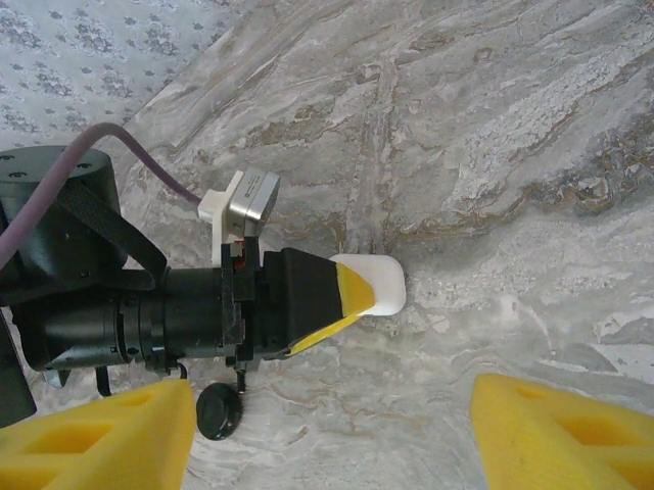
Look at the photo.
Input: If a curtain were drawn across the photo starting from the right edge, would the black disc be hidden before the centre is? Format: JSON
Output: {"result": "no"}
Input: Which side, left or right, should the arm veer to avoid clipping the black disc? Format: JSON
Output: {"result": "right"}
